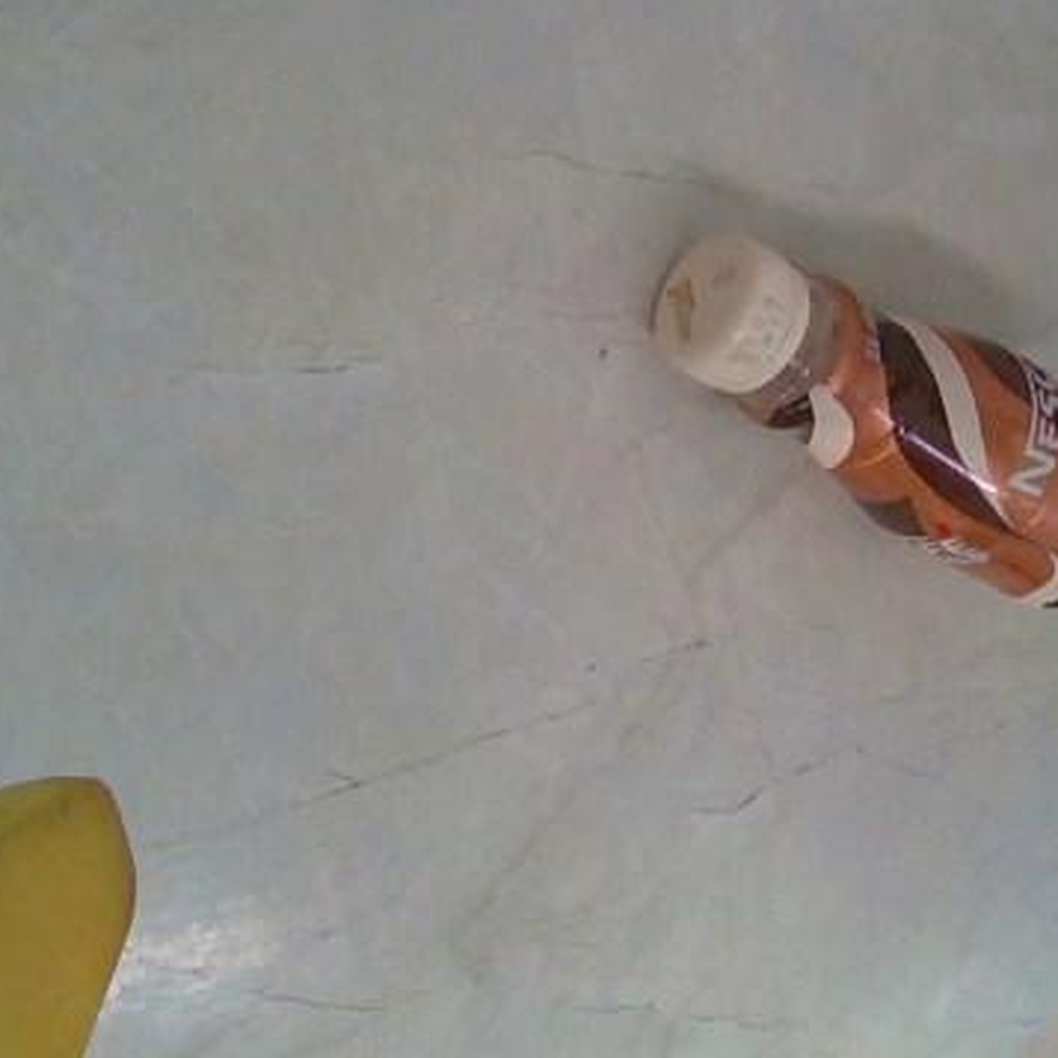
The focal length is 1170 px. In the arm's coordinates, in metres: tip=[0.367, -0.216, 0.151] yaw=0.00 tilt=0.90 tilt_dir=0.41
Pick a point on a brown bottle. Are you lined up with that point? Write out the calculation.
Brown bottle: pixel (946, 434)
Spot straight below the gripper: (63, 558)
Offset right in the image ≈ 0.176 m
Offset up in the image ≈ 0.001 m
Image right, in the arm's axes = (cos(yaw), sin(yaw)) = (cos(0.00), sin(0.00)) = (1.000, 0.000)
Image up, in the arm's axes = (-sin(yaw), cos(yaw)) = (0.000, 1.000)
Move = offset right · image right + offset up · image up = 0.176 · (1.000, 0.000) + 0.001 · (0.000, 1.000) = (0.176, 0.001) m
Target = tip + move = (0.367, -0.216) + (0.176, 0.001) = (0.543, -0.215) m
Distance to move = √(0.176² + 0.001²) = 0.176 m
Lined up (within 0.02 m)? 0.176 ≥ 0.02, so no
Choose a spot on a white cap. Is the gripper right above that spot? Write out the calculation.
White cap: pixel (736, 306)
Spot straight below the gripper: (63, 558)
Offset right in the image ≈ 0.126 m
Offset up in the image ≈ 0.032 m
Image right, in the arm's axes = (cos(yaw), sin(yaw)) = (cos(0.00), sin(0.00)) = (1.000, 0.000)
Image up, in the arm's axes = (-sin(yaw), cos(yaw)) = (0.000, 1.000)
Move = offset right · image right + offset up · image up = 0.126 · (1.000, 0.000) + 0.032 · (0.000, 1.000) = (0.126, 0.032) m
Target = tip + move = (0.367, -0.216) + (0.126, 0.032) = (0.493, -0.184) m
Distance to move = √(0.126² + 0.032²) = 0.130 m
Lined up (within 0.02 m)? 0.130 ≥ 0.02, so no
